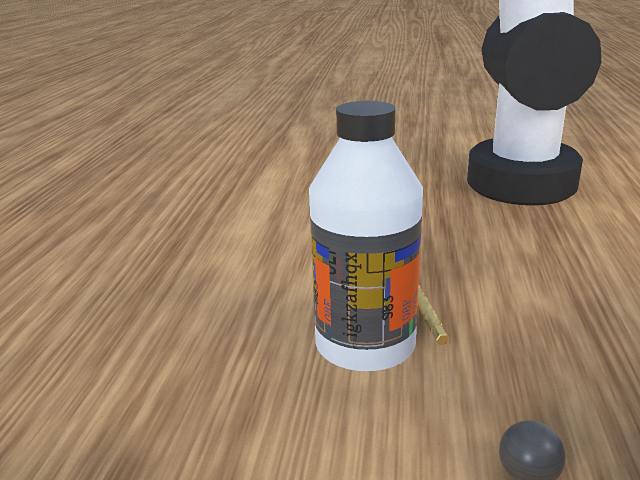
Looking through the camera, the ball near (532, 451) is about 25.5 centimeters away.
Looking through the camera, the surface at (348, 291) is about 32.2 centimeters away.
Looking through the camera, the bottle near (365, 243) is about 30.7 centimeters away.
